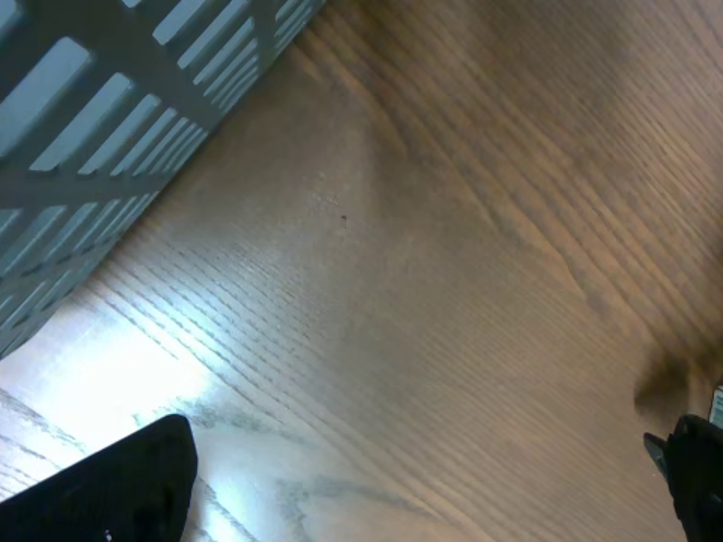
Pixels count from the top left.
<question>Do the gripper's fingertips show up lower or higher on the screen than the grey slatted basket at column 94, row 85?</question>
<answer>lower</answer>
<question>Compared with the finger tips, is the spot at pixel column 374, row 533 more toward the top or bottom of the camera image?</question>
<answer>bottom</answer>
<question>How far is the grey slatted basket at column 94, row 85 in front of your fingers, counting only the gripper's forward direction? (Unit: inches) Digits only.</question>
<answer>1.9</answer>
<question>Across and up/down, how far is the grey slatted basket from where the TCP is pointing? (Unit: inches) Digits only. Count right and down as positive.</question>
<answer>(-3.0, -2.4)</answer>
